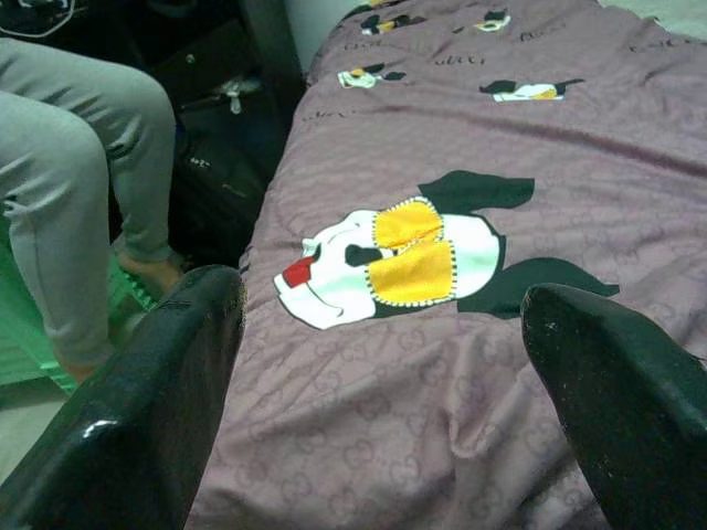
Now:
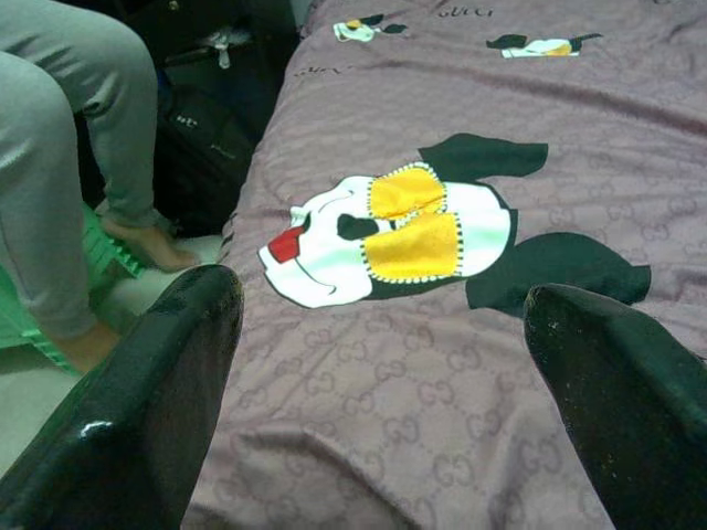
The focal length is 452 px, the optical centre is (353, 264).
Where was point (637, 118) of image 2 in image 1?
[616, 154]
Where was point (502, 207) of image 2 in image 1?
[492, 234]
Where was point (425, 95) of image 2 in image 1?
[423, 136]
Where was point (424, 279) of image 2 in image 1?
[422, 303]
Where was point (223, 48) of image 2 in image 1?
[235, 95]
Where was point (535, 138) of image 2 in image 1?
[523, 174]
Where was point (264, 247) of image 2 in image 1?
[278, 275]
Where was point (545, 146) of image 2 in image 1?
[532, 180]
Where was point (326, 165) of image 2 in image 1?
[333, 201]
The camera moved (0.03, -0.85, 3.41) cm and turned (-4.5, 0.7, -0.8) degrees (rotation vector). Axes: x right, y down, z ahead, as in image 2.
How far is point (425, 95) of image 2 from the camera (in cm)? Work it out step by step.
Same point in image 1: (423, 136)
Lens distortion: small
Corrected for the turn = (423, 136) rotated by (4.5, -0.7, 0.8) degrees = (421, 98)
Disparity in x = 421 − 425 = -4 px, too small to triangulate
Estimated depth ≈ 52.4 cm
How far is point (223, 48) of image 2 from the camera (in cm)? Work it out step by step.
Same point in image 1: (235, 95)
Lens distortion: small
Corrected for the turn = (235, 95) rotated by (4.5, -0.7, 0.8) degrees = (228, 51)
Disparity in x = 228 − 223 = 5 px, too small to triangulate
Estimated depth ≈ 104.0 cm
